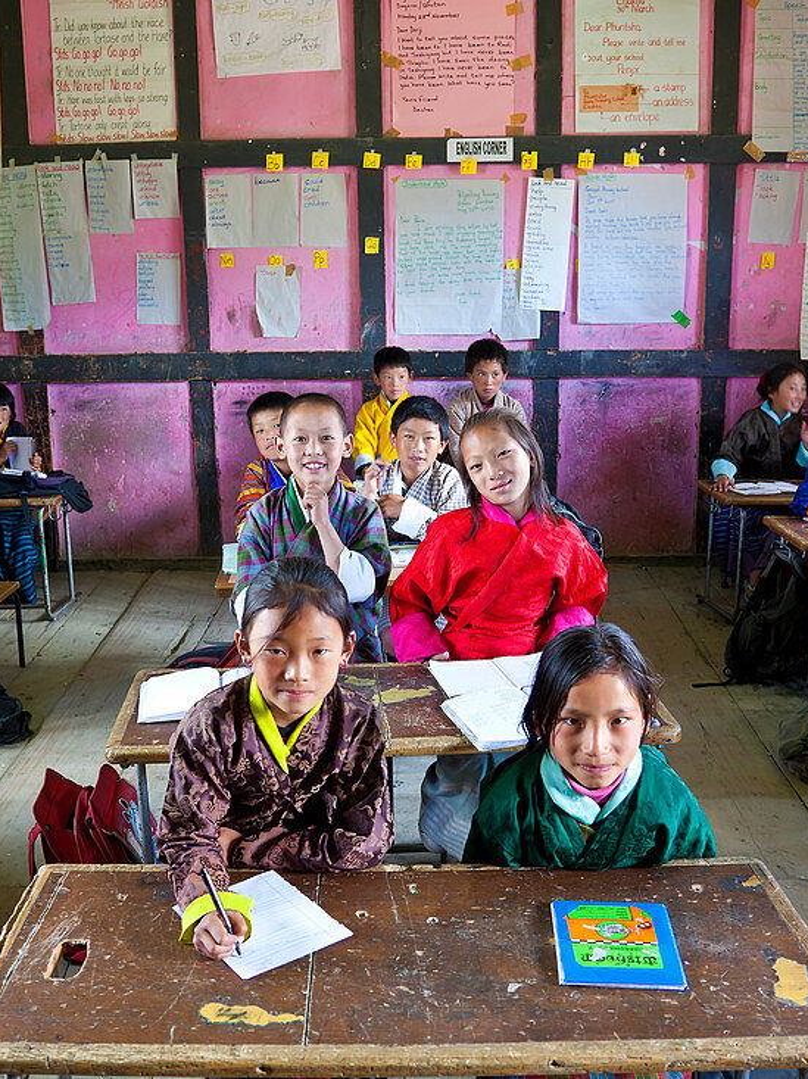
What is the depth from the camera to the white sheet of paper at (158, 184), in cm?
605.5
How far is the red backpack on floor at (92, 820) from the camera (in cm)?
253.7
